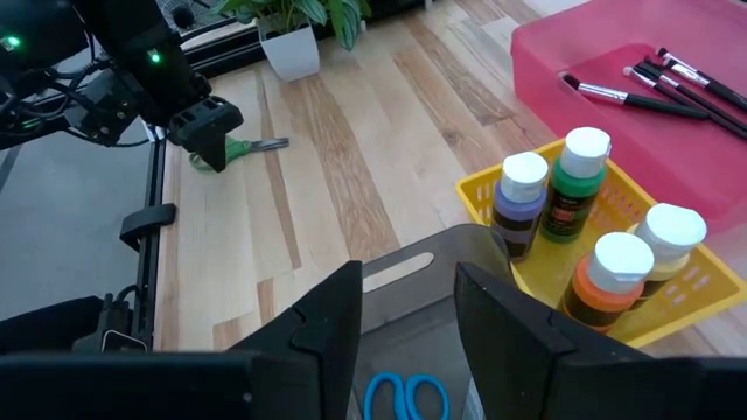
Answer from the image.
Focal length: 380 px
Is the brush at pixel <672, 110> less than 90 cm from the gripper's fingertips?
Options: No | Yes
Yes
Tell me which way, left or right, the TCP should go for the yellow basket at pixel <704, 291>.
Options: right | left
right
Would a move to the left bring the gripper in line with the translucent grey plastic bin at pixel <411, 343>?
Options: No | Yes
No
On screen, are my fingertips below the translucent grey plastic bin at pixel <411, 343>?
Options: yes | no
no
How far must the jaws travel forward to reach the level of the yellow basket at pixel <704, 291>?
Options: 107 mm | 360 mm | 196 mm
107 mm
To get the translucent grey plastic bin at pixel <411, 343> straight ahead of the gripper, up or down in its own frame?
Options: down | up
down
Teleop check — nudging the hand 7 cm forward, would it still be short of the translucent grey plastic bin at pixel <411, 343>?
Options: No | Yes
Yes
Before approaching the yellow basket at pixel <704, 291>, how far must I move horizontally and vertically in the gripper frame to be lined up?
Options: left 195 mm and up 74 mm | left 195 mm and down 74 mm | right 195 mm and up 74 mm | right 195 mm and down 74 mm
right 195 mm and down 74 mm
